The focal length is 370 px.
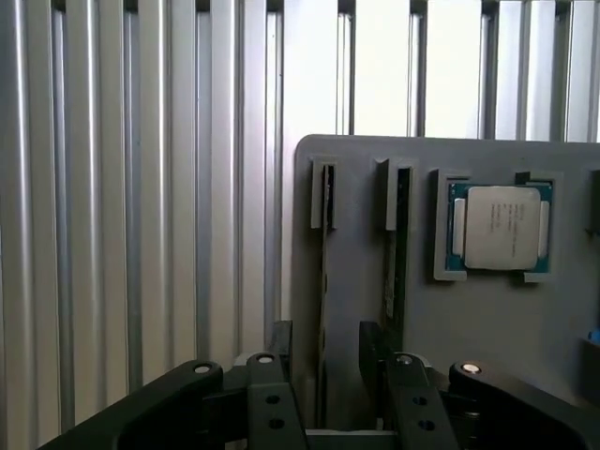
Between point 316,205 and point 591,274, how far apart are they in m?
0.158

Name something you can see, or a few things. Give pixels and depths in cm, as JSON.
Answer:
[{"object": "processor", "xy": [501, 228], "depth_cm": 18.7}, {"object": "ram", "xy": [324, 273], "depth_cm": 19.8}]

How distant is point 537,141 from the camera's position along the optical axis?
0.207 metres

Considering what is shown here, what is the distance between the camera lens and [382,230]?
202 mm

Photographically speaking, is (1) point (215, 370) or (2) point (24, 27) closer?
(1) point (215, 370)

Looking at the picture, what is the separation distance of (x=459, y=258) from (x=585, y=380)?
0.328 ft

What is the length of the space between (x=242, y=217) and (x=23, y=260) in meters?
0.131

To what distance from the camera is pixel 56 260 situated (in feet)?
0.699

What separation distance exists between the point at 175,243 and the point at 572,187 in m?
0.223

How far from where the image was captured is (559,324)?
20.3 cm

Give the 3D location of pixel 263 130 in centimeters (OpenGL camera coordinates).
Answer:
(-2.0, 5.6, -20.9)

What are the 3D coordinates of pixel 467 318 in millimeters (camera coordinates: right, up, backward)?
(93, -49, -203)

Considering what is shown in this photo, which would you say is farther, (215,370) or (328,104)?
(328,104)

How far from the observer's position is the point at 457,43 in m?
0.207

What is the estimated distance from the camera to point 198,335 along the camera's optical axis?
21.3 cm

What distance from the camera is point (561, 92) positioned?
20.7cm

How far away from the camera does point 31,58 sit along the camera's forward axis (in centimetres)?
21.1
